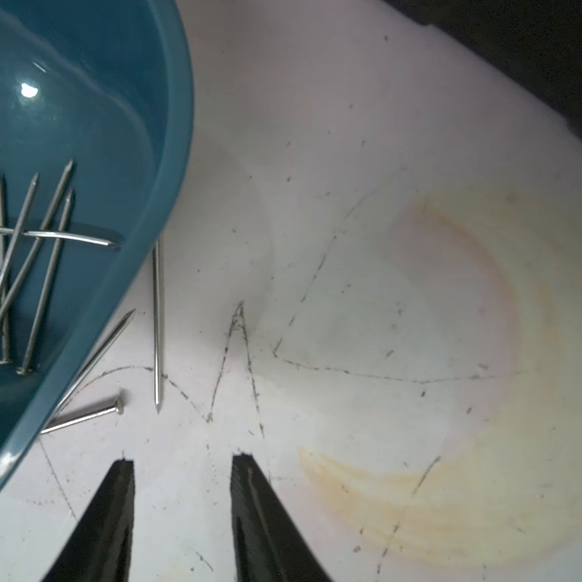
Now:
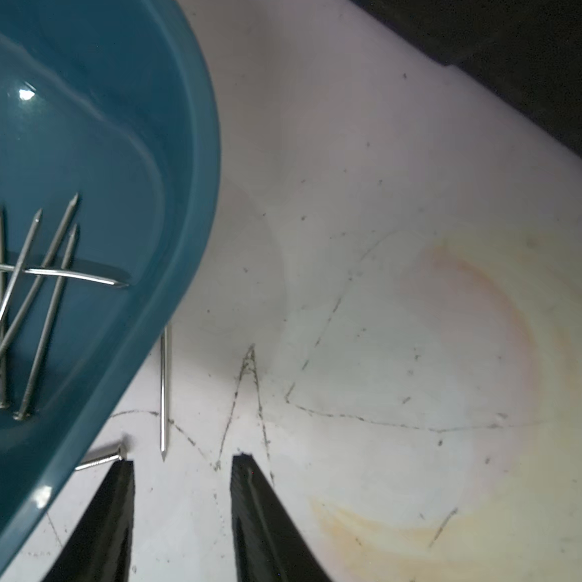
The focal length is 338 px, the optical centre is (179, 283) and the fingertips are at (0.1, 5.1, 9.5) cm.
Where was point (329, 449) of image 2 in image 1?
[316, 400]
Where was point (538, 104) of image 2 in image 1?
[515, 58]
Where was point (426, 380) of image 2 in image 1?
[409, 333]
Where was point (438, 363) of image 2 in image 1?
[421, 317]
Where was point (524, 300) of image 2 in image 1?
[505, 254]
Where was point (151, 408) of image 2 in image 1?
[145, 364]
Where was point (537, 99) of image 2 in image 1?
[512, 52]
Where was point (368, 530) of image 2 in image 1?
[354, 478]
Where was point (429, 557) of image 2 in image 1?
[413, 502]
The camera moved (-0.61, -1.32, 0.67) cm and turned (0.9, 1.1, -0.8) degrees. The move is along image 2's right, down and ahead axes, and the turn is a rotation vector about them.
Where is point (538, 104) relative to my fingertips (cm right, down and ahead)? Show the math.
Match in image 1: (515, 58)
Lens distortion: small
With the camera's turn undone = (515, 58) rotated by (-0.9, -1.1, 0.8) degrees = (502, 74)
Disparity in x = 502 - 538 = -36 px
Pixels from centre = 502 - 179 = 323 px
Depth = (focal length · move right - pixels from centre · move ahead) / disparity = (338 · (-0.61) - 323 · 0.67) / (-36) = (-206.18 - 216.41) / (-36) = -422.59 / (-36) = 11.7 cm
Right of the camera ≈ 12.5 cm
Down from the camera ≈ -5.8 cm
From the fingertips = (right, down, depth) - fingertips = (12.5, -5.8, 11.7) - (0.1, 5.1, 9.5) = (12.4, -10.9, 2.2) cm
If I closed now, would that point be between the fingertips? no
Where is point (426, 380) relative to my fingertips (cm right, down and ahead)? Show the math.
Match in image 1: (409, 333)
Lens distortion: small
With the camera's turn undone = (409, 333) rotated by (-0.9, -1.1, 0.8) degrees = (399, 341)
Disparity in y = 341 - 380 = -39 px
Pixels from centre = 341 - 283 = 58 px
Depth = (focal length · move down - pixels from centre · move ahead) / disparity = (338 · (-1.32) - 58 · 0.67) / (-39) = (-446.16 - 38.86) / (-39) = -485.02 / (-39) = 12.4 cm
Right of the camera ≈ 9.1 cm
Down from the camera ≈ 3.3 cm
From the fingertips = (right, down, depth) - fingertips = (9.1, 3.3, 12.4) - (0.1, 5.1, 9.5) = (9.0, -1.8, 2.9) cm
If I closed now, would that point be between the fingertips? no
